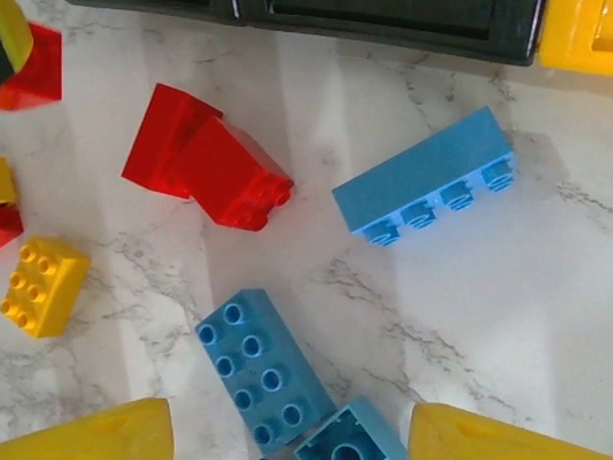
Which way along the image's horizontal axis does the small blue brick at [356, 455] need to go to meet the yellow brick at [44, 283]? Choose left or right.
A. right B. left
B.
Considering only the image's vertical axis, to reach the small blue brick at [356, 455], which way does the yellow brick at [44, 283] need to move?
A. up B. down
B.
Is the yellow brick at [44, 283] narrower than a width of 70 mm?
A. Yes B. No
A.
